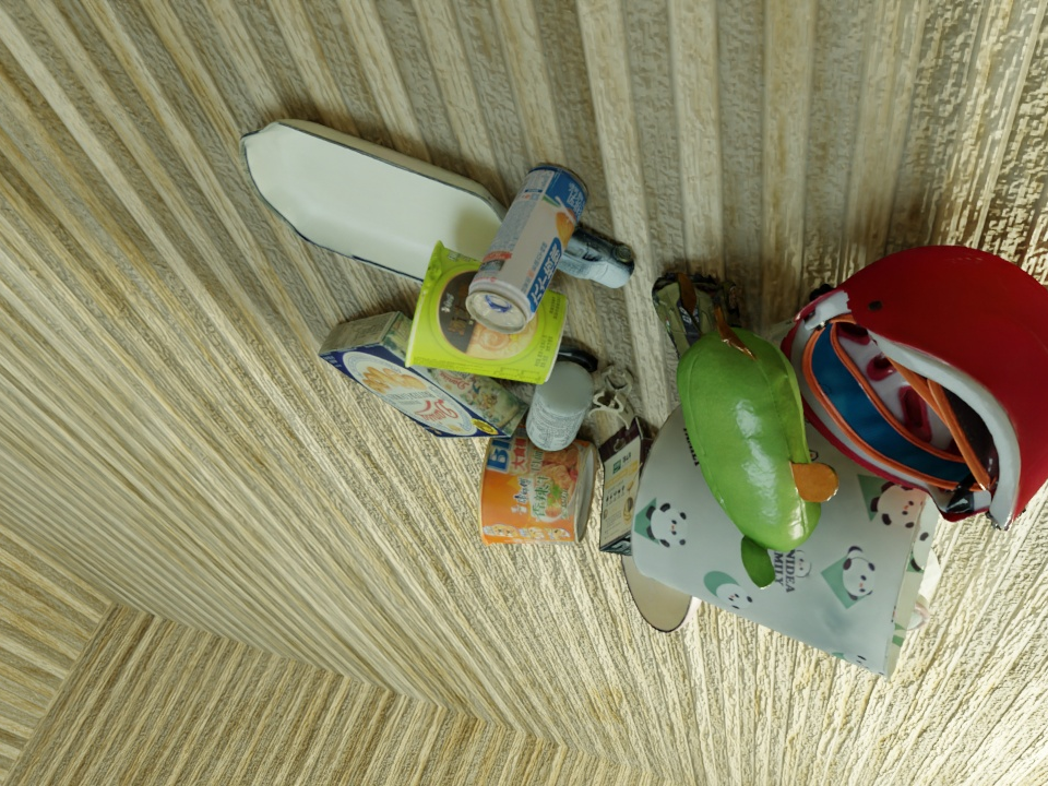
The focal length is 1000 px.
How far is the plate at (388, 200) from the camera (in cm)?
88.0
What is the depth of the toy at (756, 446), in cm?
78.3
